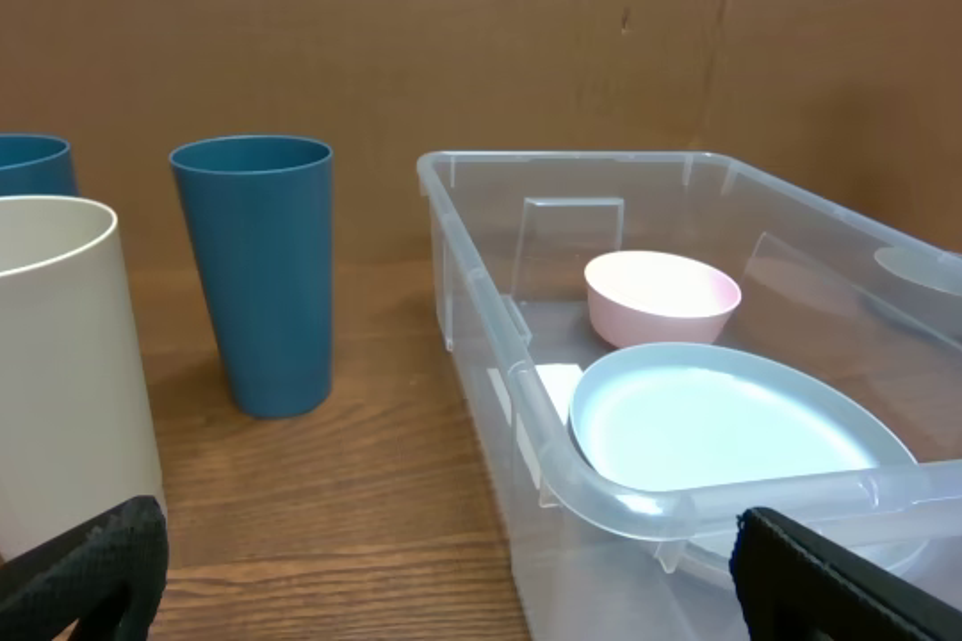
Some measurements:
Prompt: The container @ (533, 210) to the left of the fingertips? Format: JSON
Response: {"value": false}

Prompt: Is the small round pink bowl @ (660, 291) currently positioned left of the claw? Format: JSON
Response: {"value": false}

